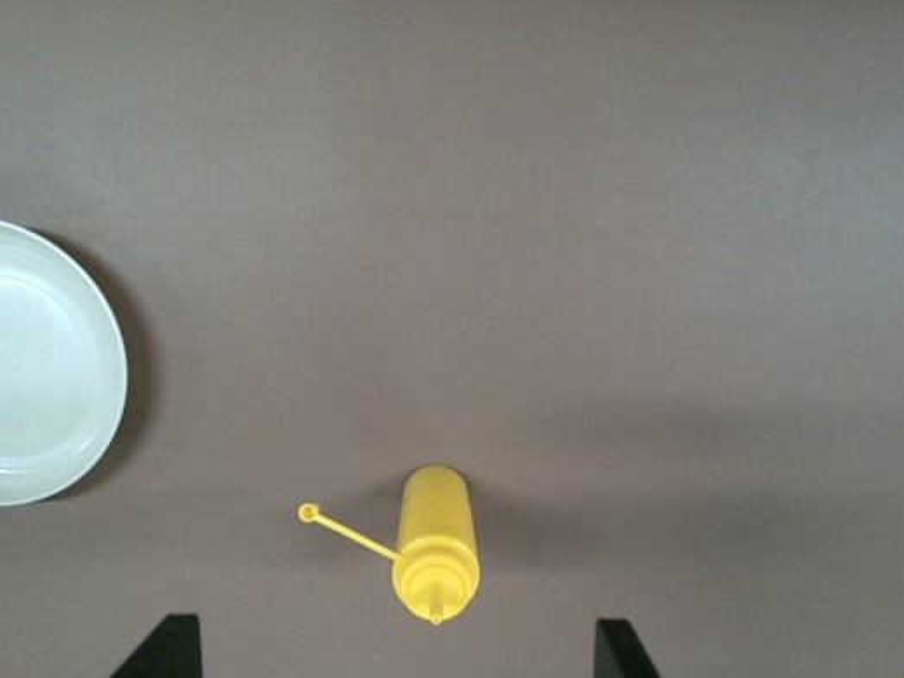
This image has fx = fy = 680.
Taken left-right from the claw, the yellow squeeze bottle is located 7 mm to the right.
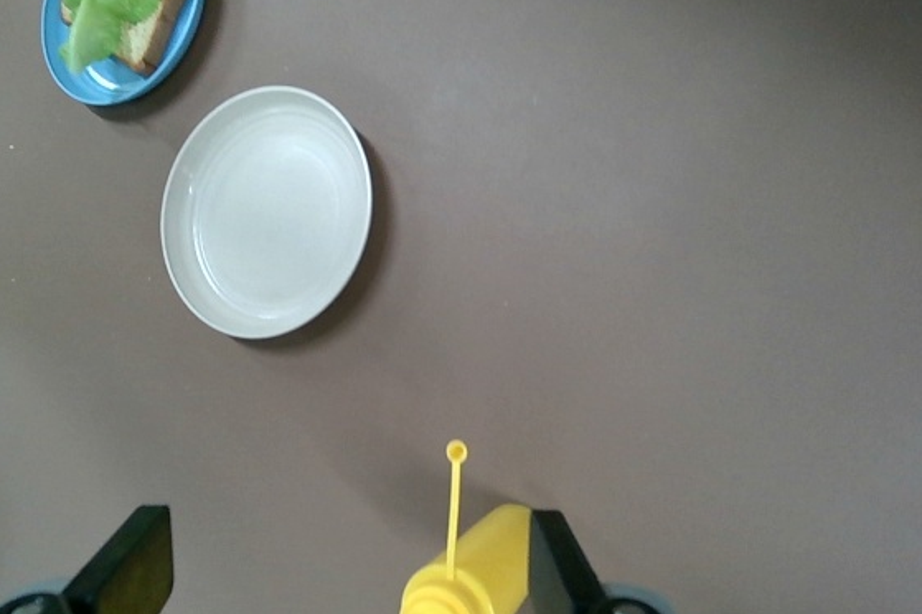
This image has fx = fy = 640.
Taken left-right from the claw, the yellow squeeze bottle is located 41 mm to the right.
